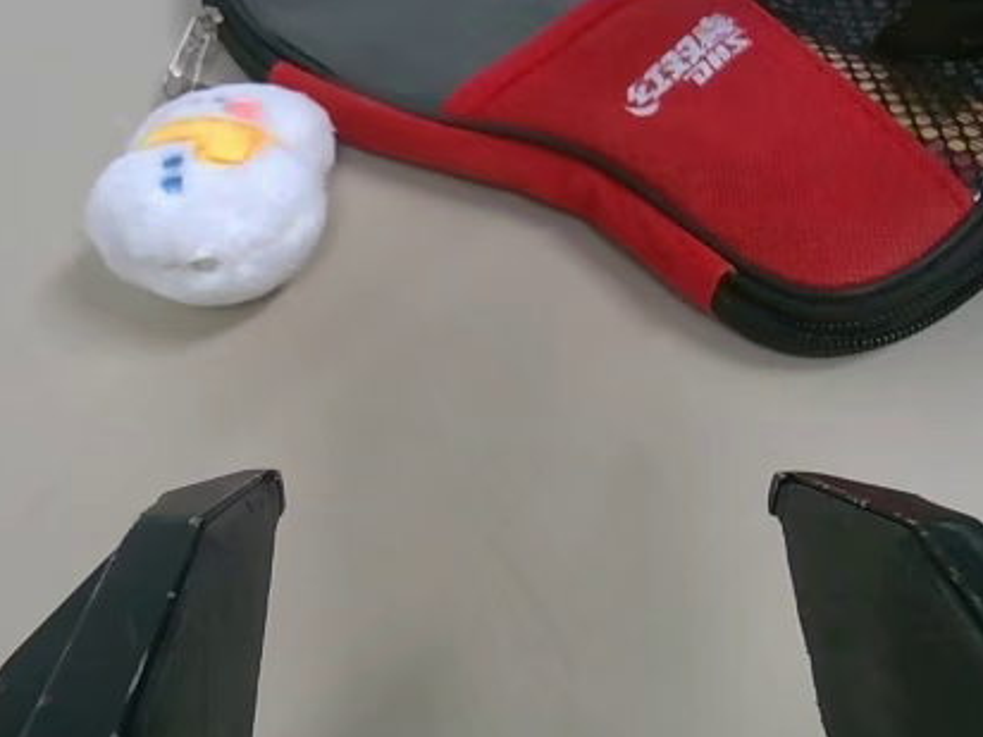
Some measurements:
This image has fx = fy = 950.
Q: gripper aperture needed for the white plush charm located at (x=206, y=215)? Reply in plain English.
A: The estimated width of the white plush charm located at (x=206, y=215) is 5.0 cm.
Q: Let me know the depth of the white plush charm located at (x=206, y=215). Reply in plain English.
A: The camera sees the white plush charm located at (x=206, y=215) at a depth of 20.6 cm.
